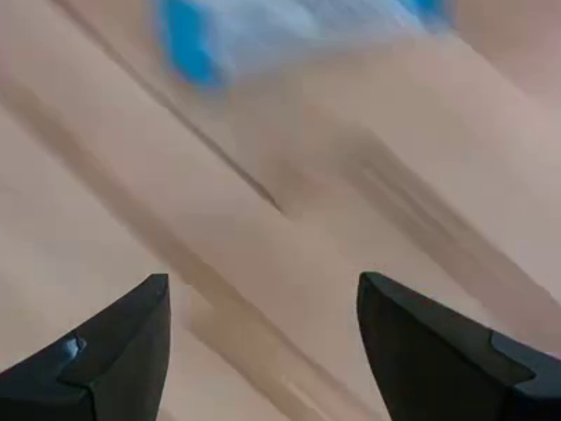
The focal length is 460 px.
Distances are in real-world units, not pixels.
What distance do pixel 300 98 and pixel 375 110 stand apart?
27 millimetres

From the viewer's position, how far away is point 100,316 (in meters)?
0.078

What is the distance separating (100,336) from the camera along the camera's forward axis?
0.230ft

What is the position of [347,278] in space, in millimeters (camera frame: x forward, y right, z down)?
(171, 24, 25)

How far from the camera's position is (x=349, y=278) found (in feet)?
0.562

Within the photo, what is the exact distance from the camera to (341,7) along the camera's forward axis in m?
0.159

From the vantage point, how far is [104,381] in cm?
6.0

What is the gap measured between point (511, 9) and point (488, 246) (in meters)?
0.082

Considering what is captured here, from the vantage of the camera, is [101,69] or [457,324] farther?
[101,69]

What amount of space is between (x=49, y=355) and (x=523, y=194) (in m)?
0.160

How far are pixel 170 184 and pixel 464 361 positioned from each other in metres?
0.127

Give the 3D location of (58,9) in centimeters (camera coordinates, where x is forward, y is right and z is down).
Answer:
(17.2, -8.7, -7.9)

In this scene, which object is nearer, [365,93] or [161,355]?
[161,355]

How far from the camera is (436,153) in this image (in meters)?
0.169

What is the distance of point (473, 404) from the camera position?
0.071 meters

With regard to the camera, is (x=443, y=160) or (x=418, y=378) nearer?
(x=418, y=378)

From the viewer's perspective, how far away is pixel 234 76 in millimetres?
171

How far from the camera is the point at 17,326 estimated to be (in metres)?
0.177

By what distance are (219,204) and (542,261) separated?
0.381 feet

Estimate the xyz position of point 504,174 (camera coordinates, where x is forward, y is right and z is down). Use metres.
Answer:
(0.168, 0.078, -0.012)

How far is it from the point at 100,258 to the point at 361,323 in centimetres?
10.9
